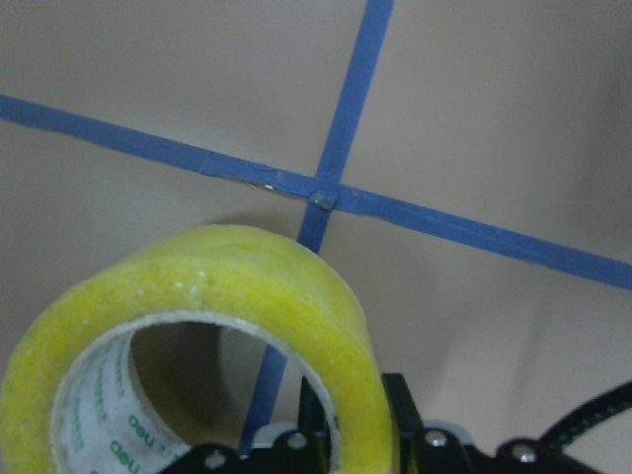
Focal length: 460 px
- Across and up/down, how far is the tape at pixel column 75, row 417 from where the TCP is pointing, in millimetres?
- 93 mm left, 1 mm down.
